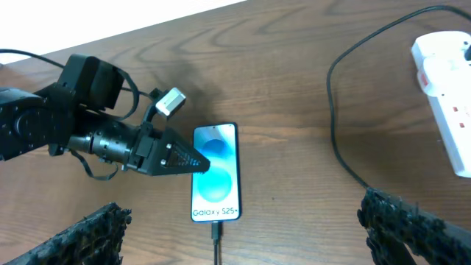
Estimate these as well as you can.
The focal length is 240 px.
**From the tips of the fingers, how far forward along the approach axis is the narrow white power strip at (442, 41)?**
288 millimetres

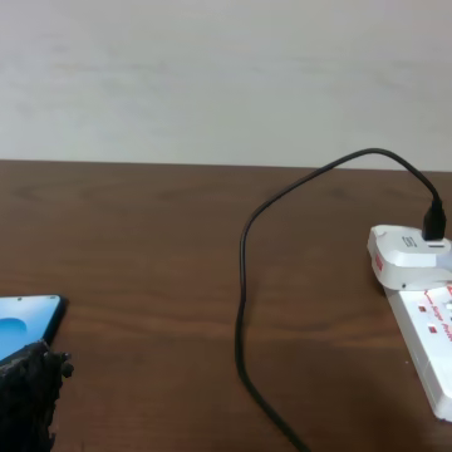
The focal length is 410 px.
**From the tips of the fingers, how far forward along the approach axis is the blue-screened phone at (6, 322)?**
189 millimetres

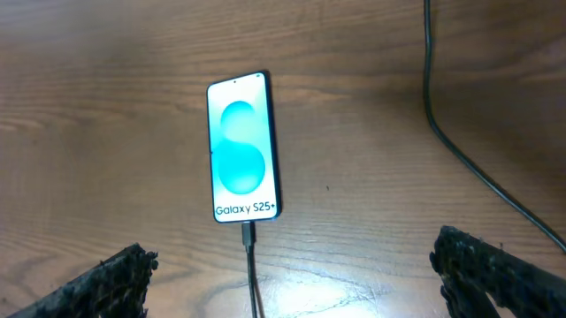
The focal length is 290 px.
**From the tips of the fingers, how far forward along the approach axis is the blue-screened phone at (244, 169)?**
193 millimetres

